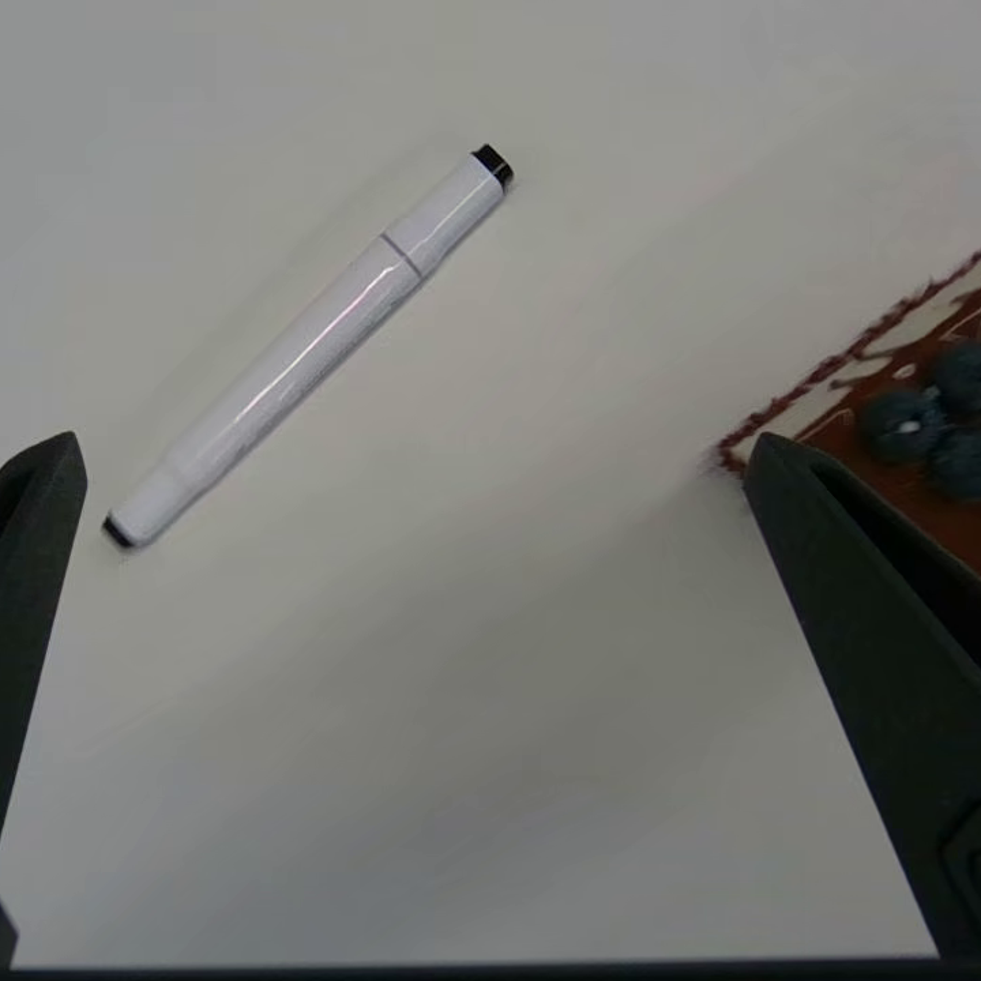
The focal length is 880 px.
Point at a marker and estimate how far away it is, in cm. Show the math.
Pixel: (398, 260)
Edge pixels: (117, 542), (501, 158)
Size in pixels = sqrt((501 - 117)^2 + (542 - 158)^2) = 543 px
Actual size: about 15.5 cm
Distance from the camera = focal length * actual size / size in pixels = 880 * 15.5 / 543 = 25.1 cm
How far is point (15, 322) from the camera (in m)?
0.28
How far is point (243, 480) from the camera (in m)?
0.27
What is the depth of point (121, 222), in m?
0.27
